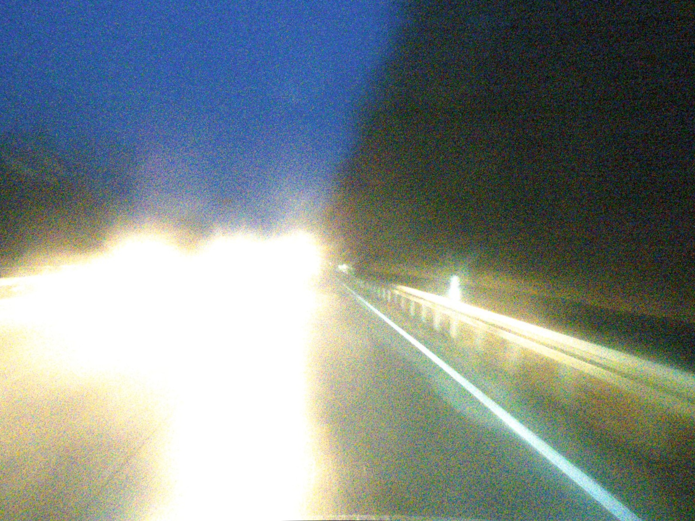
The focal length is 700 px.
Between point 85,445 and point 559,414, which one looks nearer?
point 85,445

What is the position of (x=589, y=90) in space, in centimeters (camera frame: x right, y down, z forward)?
(666, -446, 1937)

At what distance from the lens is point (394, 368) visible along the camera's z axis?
32.6ft

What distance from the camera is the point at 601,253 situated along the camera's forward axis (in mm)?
14061

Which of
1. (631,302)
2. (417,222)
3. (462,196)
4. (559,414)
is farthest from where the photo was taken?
(417,222)

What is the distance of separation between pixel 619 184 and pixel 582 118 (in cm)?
362

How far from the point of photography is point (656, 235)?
12.1 metres

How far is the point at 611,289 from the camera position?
11.3 m

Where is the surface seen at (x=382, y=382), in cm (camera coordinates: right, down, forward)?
(44, 147, 885)

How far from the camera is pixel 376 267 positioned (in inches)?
1897

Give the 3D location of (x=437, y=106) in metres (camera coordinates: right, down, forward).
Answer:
(3.38, -5.50, 26.30)

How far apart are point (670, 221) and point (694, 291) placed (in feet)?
12.4

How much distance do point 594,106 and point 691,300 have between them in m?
9.67

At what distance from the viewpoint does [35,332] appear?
1353 cm

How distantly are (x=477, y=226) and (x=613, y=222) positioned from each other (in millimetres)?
14208

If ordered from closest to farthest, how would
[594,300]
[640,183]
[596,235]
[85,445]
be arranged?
1. [85,445]
2. [594,300]
3. [596,235]
4. [640,183]

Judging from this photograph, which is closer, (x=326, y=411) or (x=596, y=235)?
(x=326, y=411)

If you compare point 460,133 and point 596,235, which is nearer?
point 596,235

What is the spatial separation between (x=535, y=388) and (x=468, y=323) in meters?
5.13

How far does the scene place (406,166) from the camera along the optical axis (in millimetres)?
38961

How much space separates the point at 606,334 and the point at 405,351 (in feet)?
10.8

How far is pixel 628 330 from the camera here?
30.7 feet

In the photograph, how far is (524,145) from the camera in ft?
82.5
